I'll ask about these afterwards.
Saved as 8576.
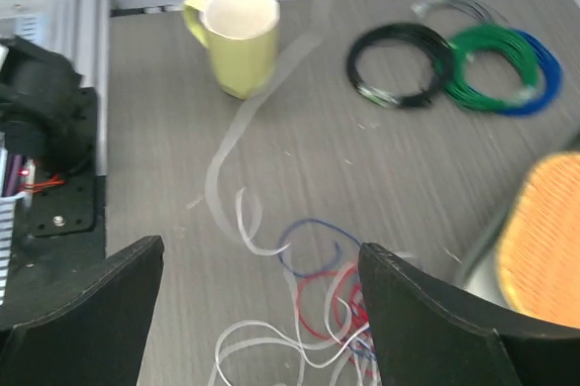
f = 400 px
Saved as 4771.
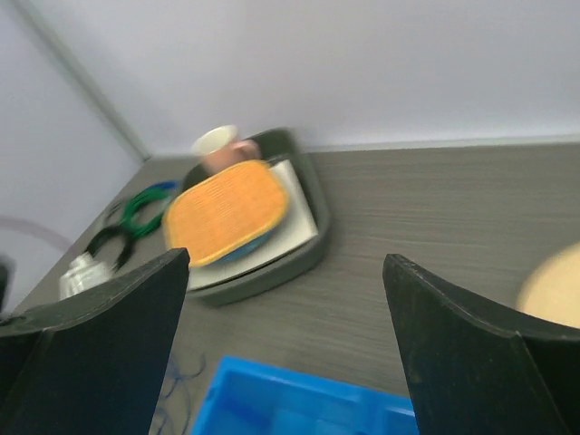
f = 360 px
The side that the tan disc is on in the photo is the right.
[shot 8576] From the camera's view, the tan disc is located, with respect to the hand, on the right.
